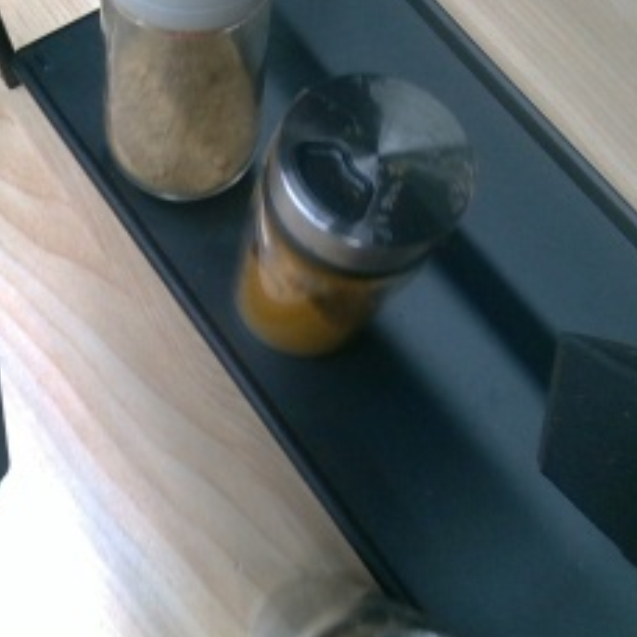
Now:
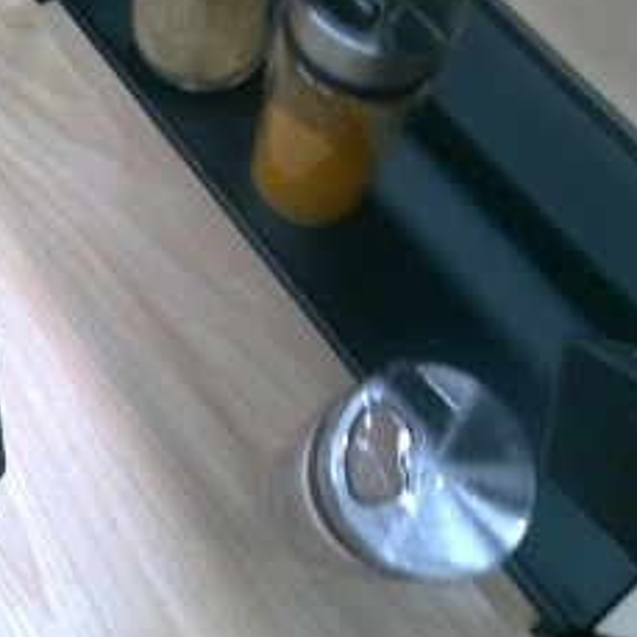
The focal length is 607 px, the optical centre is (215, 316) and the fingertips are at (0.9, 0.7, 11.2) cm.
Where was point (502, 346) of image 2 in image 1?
[505, 494]
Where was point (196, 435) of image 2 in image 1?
[171, 591]
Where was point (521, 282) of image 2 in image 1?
[529, 417]
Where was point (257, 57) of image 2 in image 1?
[244, 165]
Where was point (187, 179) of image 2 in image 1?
[167, 299]
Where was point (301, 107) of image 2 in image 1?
[286, 269]
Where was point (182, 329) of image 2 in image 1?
[158, 469]
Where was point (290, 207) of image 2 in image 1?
[278, 338]
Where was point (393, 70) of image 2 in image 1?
[382, 259]
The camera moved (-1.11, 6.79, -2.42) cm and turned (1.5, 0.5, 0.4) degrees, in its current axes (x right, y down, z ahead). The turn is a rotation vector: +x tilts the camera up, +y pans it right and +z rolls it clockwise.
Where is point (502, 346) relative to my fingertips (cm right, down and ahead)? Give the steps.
Same point in image 1: (505, 494)
Lens distortion: small
Without the rotation = (505, 494) rotated by (-1.5, -0.5, -0.4) degrees = (502, 509)
Parallax in y = 509 - 346 = 163 px
Pixels from centre = 509 - 316 = 193 px
Depth = (focal length * move down - pixels from centre * move ahead) / parallax = (607 * 6.79 - 193 * (-2.42)) / 163 = (4121.53 - (-467.06)) / 163 = 4588.59 / 163 = 28.2 cm
Right of the camera = (x - centre x) * depth / focal length = (502 - 215) * 28.2 / 607 = 13.3 cm
Down from the camera = (y - centre y) * depth / focal length = (346 - 316) * 28.2 / 607 = 1.4 cm
Offset = (right, down, depth) - fingertips = (13.3, 1.4, 28.2) - (0.9, 0.7, 11.2) = (12.4, 0.7, 17.0) cm
Between the fingers? no
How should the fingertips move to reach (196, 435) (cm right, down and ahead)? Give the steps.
Same point in image 1: (171, 591)
Lens distortion: small
Without the rotation = (171, 591) rotated by (-1.5, -0.5, -0.4) degrees = (167, 611)
Parallax in y = 611 - 435 = 176 px
Pixels from centre = 611 - 316 = 295 px
Depth = (focal length * move down - pixels from centre * move ahead) / parallax = (607 * 6.79 - 295 * (-2.42)) / 176 = (4121.53 - (-713.9)) / 176 = 4835.43 / 176 = 27.5 cm
Right of the camera = (x - centre x) * depth / focal length = (196 - 215) * 27.5 / 607 = -0.9 cm
Down from the camera = (y - centre y) * depth / focal length = (435 - 316) * 27.5 / 607 = 5.4 cm
Offset = (right, down, depth) - fingertips = (-0.9, 5.4, 27.5) - (0.9, 0.7, 11.2) = (-1.8, 4.7, 16.3) cm
Between the fingers? no
